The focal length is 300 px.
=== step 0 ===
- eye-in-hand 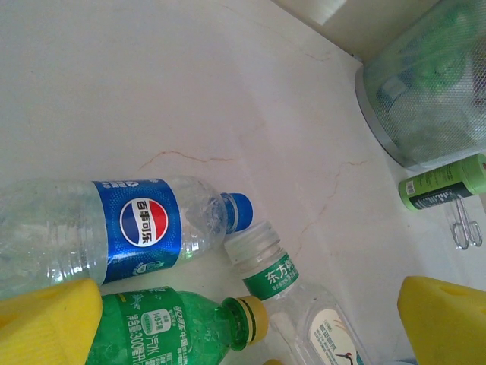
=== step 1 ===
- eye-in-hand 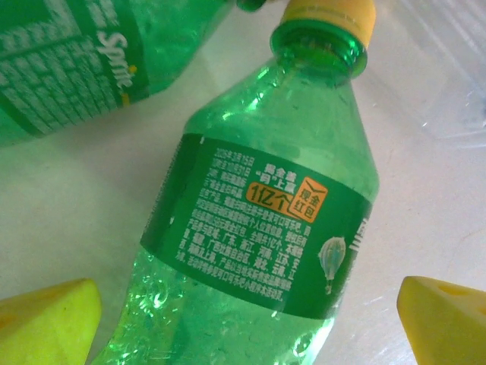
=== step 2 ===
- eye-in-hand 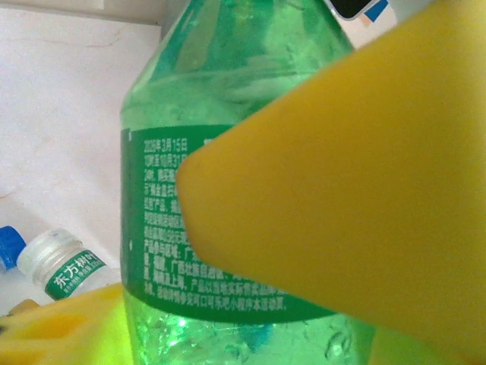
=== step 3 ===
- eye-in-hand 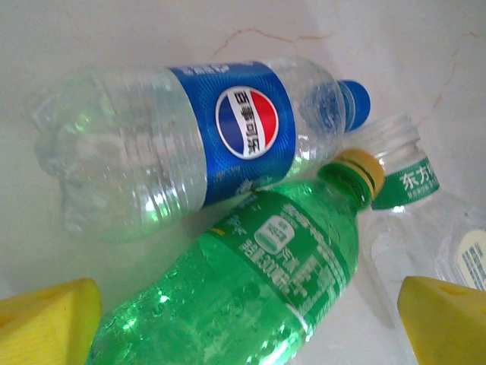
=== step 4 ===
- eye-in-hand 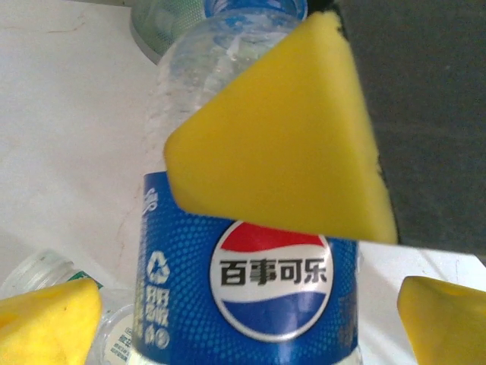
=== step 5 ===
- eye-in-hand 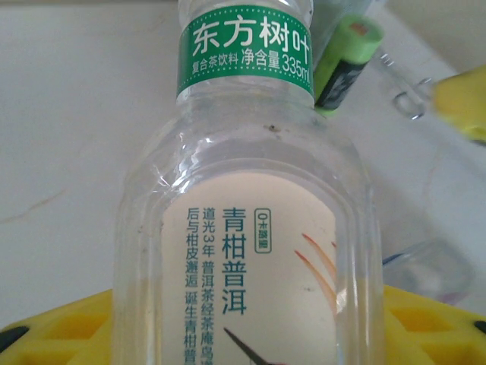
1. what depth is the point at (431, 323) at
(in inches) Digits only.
2.7
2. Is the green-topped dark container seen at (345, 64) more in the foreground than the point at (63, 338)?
no
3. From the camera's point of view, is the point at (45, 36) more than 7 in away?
yes
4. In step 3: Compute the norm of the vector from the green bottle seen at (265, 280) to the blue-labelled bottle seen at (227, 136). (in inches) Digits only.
2.0
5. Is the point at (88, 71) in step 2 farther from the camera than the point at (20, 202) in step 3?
yes
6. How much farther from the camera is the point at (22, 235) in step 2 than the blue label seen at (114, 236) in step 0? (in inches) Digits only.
3.9
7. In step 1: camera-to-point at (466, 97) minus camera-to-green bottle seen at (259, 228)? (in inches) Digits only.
4.0
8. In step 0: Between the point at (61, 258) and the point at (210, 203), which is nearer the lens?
point at (61, 258)
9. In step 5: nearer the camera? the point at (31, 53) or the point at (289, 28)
point at (289, 28)
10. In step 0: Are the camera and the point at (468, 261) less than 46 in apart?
yes
